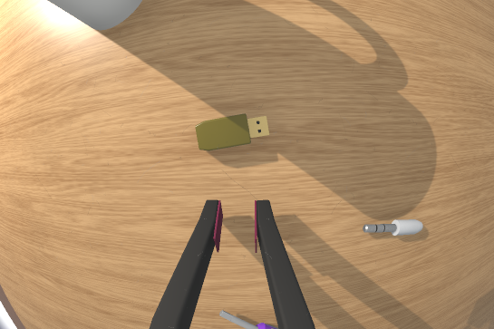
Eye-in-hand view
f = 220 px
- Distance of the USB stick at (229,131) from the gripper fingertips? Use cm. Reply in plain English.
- Straight-line range from the fingertips to the USB stick at (229,131): 4.9 cm.
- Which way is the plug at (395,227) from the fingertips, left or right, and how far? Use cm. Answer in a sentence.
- In the left-right direction, the plug at (395,227) is displaced from the claw by 11.8 cm to the right.
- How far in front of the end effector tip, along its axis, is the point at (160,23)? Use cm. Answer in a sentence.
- Along the tool axis, the point at (160,23) sits beyond the tool tip by 7.0 cm.
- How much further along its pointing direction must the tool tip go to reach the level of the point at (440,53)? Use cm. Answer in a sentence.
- The gripper's remaining advance to be level with the point at (440,53) is 6.6 cm.
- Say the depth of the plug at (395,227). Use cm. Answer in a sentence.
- In this image, the depth of the plug at (395,227) is roughly 13.9 cm.
